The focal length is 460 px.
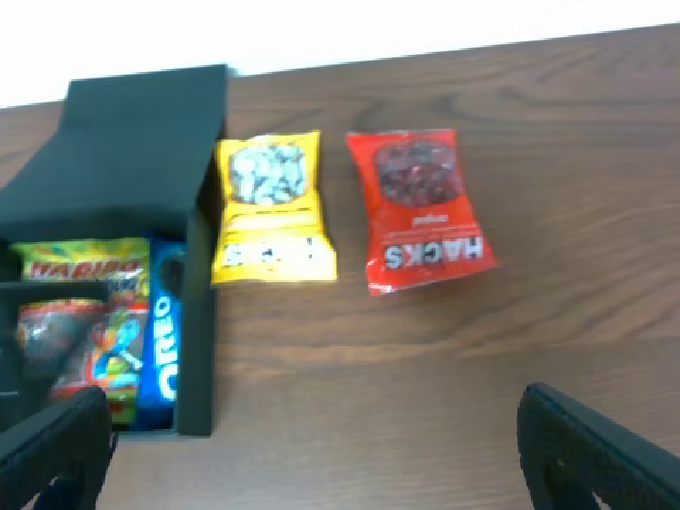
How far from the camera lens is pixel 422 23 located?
54.6cm

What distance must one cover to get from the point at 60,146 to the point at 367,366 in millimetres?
399

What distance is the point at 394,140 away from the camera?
1.530 ft

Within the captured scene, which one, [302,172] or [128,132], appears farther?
[128,132]

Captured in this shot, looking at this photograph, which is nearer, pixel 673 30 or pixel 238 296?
pixel 238 296

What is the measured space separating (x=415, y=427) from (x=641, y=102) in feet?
1.374

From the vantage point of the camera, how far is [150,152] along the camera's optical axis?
0.454m

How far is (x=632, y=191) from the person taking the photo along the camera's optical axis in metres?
0.466

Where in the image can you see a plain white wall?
(496,14)

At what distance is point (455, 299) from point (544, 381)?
9.8cm

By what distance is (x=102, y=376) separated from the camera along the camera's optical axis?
1.242ft

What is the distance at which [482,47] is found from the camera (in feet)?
1.798

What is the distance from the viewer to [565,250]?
0.443 m

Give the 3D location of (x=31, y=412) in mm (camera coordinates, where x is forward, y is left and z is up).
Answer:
(200, 141, -72)

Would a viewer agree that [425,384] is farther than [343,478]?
Yes

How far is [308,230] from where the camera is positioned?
429mm

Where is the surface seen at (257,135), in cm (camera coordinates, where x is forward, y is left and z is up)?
(50.5, 9.3, 13.3)

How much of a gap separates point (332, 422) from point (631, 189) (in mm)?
366
